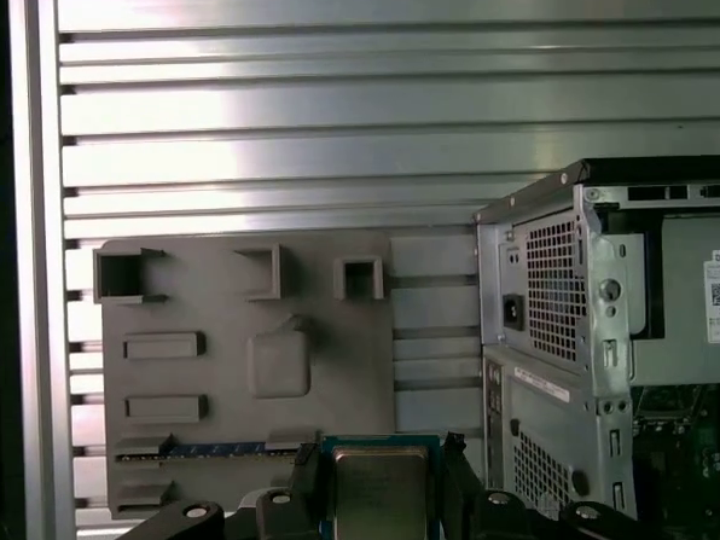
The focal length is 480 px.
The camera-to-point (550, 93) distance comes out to 15 inches.
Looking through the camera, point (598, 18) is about 15 inches away.
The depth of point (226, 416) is 14 inches.
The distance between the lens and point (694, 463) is 14 inches.
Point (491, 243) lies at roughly 14 inches from the camera.
